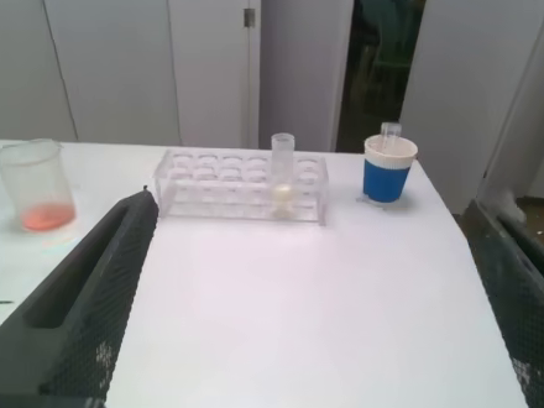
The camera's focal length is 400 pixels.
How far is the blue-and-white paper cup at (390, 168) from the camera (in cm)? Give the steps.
True size ≈ 6.4 cm
Edge pixels: (365, 168), (410, 169)
Size in pixels = sqrt((410 - 365)^2 + (169 - 168)^2) = 45 px
Distance from the camera = focal length * true size / size in pixels = 400 * 6.4 / 45 = 56.9 cm
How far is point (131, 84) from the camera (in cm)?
141.4
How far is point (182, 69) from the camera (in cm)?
135.0
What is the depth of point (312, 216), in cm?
58.8
